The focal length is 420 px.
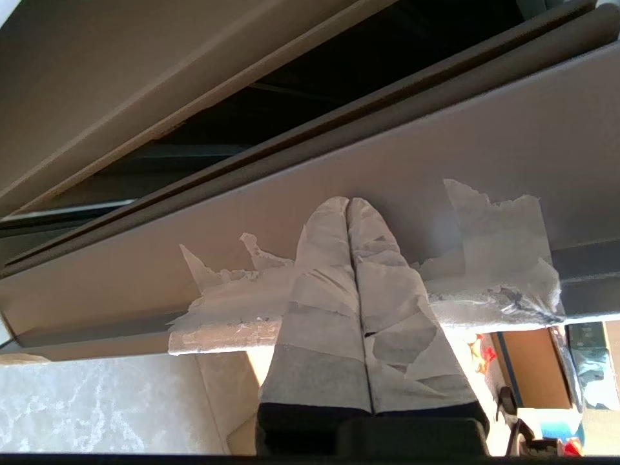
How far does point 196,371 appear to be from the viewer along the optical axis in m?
1.377

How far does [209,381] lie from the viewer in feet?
4.615

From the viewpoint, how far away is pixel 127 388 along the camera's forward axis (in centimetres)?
118.7

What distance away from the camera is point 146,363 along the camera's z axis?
1255 millimetres

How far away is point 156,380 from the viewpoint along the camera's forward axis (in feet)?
4.138

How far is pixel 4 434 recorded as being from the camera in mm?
945

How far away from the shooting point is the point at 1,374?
38.10 inches

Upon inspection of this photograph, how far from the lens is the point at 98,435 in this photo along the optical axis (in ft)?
3.584

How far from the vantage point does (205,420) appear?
4.432 ft
